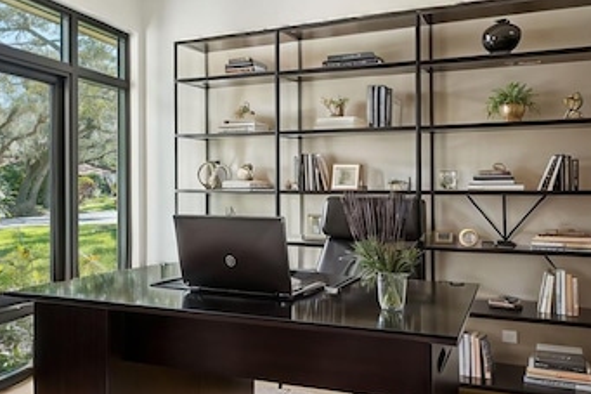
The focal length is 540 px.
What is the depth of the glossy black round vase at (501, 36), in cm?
302.0
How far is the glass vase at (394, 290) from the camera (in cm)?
174.0
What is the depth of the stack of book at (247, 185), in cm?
378.5
